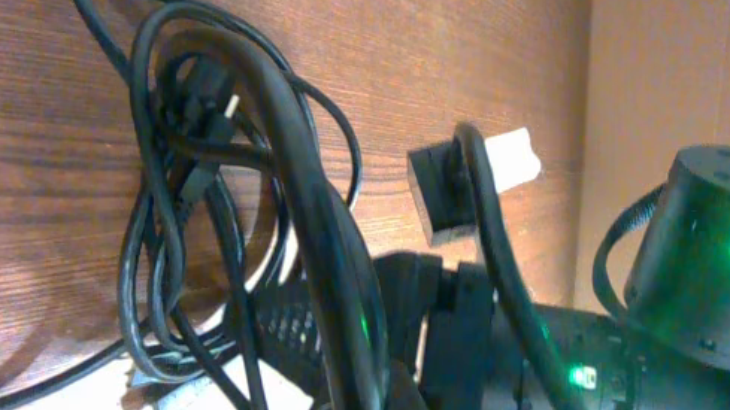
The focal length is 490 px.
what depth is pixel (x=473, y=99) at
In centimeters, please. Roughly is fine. 46 centimeters
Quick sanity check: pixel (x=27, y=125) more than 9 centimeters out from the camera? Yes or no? yes
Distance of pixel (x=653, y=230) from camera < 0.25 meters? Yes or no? yes
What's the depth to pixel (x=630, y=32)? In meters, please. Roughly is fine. 0.70 meters
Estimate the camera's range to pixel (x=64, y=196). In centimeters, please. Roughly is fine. 19 centimeters
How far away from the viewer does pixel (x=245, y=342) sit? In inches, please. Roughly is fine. 8 inches
